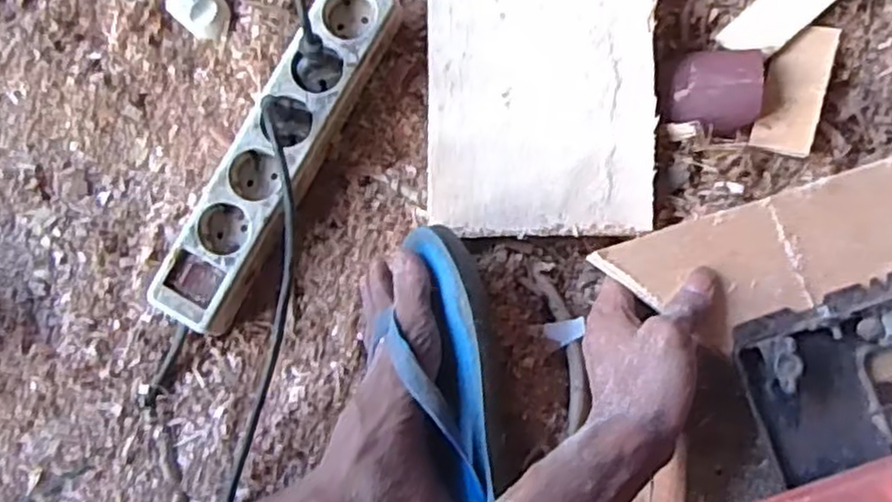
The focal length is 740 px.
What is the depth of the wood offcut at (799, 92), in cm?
51.4
